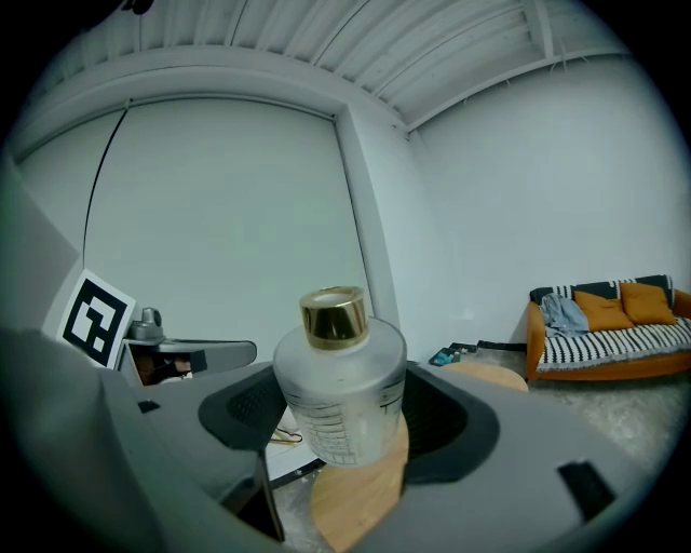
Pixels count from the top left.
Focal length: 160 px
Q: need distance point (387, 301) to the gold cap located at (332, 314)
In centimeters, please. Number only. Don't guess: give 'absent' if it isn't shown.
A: 110.4
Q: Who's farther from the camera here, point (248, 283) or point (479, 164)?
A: point (479, 164)
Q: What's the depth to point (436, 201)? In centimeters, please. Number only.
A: 161.0
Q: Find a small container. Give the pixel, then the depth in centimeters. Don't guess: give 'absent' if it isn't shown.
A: (339, 394), 6.5 centimetres
